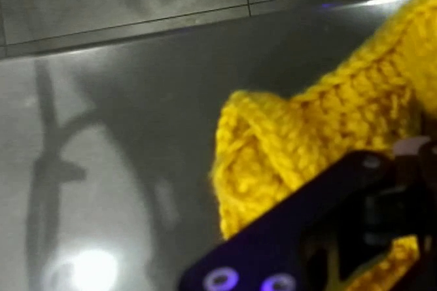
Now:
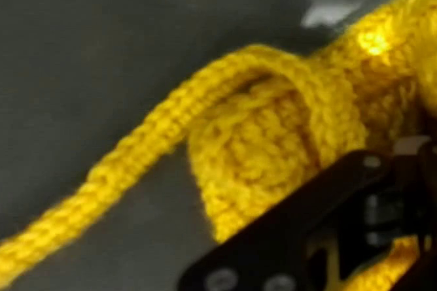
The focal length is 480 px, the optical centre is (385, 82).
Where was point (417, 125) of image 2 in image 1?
moved
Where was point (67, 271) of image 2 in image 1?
out of view
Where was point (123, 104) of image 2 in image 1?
out of view
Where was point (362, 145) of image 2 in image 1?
moved
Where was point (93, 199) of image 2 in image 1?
out of view
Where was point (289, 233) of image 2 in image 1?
on the gripper
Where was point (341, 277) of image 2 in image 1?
on the gripper
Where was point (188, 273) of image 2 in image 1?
on the gripper
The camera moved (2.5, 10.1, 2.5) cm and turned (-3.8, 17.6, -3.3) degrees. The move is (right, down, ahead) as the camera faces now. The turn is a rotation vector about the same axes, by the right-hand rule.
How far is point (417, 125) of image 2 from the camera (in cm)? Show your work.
In image 1: it moved, so can't triangulate
Depth ≈ 14.7 cm
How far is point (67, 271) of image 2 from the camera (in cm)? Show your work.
In image 1: out of view, so can't triangulate
Depth ≈ 15.7 cm
